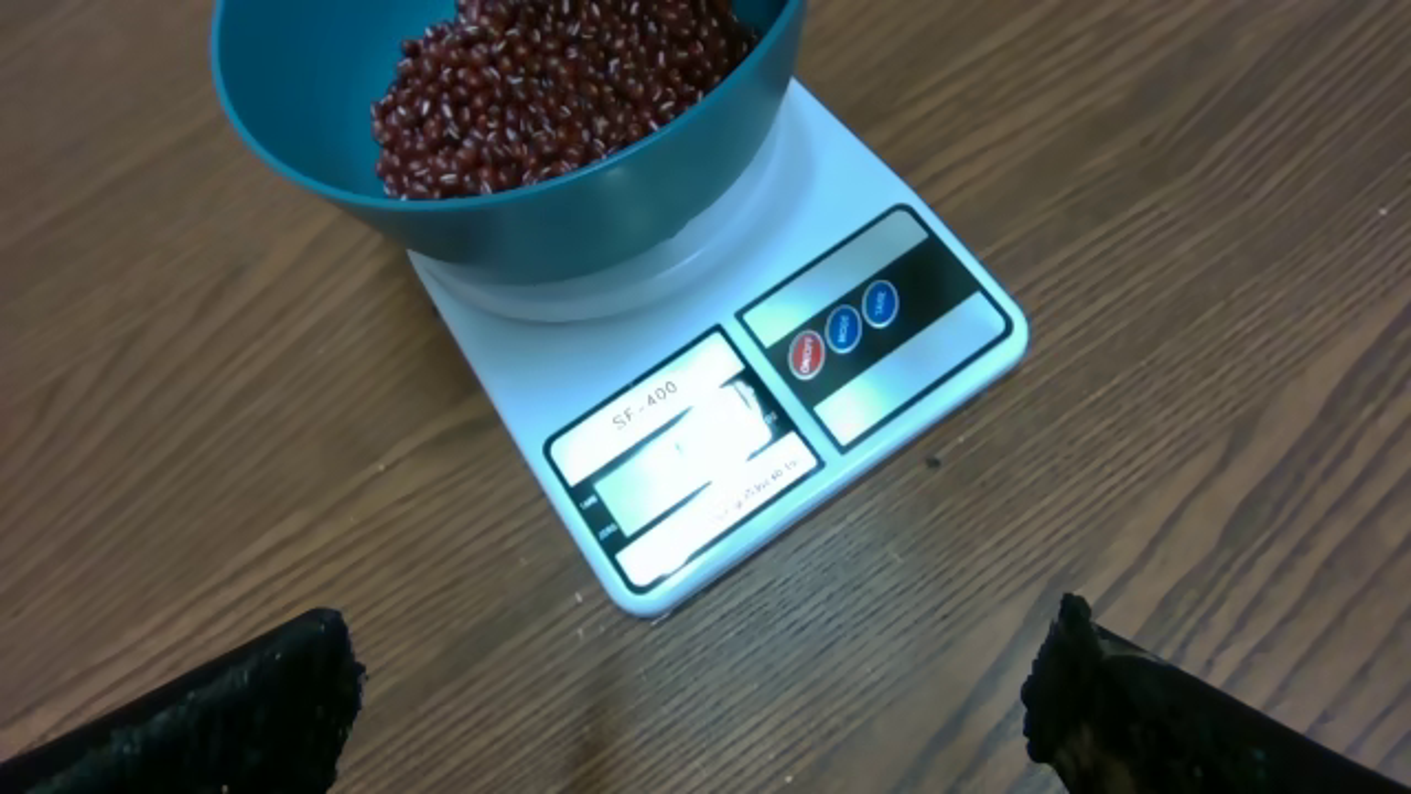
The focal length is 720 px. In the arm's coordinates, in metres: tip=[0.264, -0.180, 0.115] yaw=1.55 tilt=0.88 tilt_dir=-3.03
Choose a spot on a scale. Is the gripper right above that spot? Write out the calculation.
Scale: at (713, 376)
Spot straight below the gripper: (768, 686)
Offset right in the image ≈ -0.013 m
Offset up in the image ≈ 0.089 m
Image right, in the arm's axes = (cos(yaw), sin(yaw)) = (cos(1.55), sin(1.55)) = (0.021, 1.000)
Image up, in the arm's axes = (-sin(yaw), cos(yaw)) = (-1.000, 0.021)
Move = offset right * image right + offset up * image up = -0.013 * (0.021, 1.000) + 0.089 * (-1.000, 0.021) = (-0.089, -0.011) m
Target = tip + move = (0.264, -0.180) + (-0.089, -0.011) = (0.175, -0.191) m
Length of the move = sqrt((-0.089)^2 + (-0.011)^2) = 0.090 m
Lined up (within 0.02 m)? 0.090 >= 0.02, so no
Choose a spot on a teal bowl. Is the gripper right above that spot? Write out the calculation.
Teal bowl: at (305, 54)
Spot straight below the gripper: (768, 686)
Offset right in the image ≈ -0.133 m
Offset up in the image ≈ 0.177 m
Image right, in the arm's axes = (cos(yaw), sin(yaw)) = (cos(1.55), sin(1.55)) = (0.021, 1.000)
Image up, in the arm's axes = (-sin(yaw), cos(yaw)) = (-1.000, 0.021)
Move = offset right * image right + offset up * image up = -0.133 * (0.021, 1.000) + 0.177 * (-1.000, 0.021) = (-0.180, -0.129) m
Target = tip + move = (0.264, -0.180) + (-0.180, -0.129) = (0.084, -0.309) m
Length of the move = sqrt((-0.180)^2 + (-0.129)^2) = 0.221 m
Lined up (within 0.02 m)? 0.221 >= 0.02, so no
